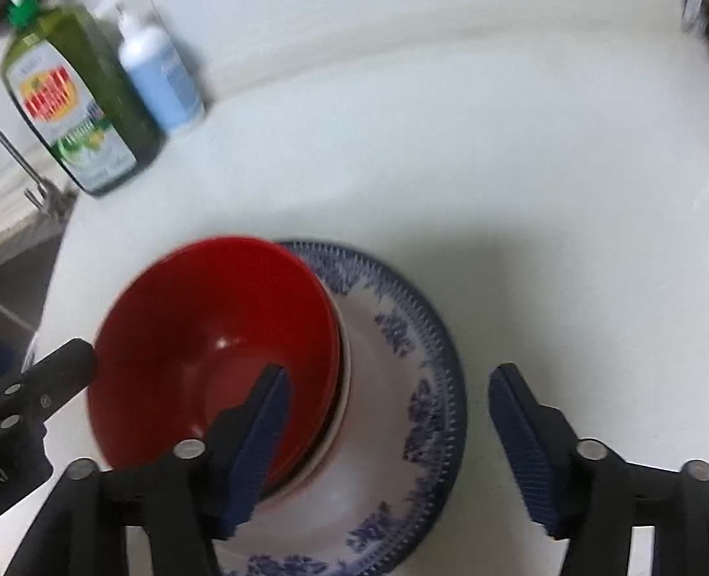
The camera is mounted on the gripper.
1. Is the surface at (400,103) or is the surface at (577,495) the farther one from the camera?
surface at (400,103)
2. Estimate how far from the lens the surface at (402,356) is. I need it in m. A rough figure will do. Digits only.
0.21
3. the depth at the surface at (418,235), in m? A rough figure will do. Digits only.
0.27
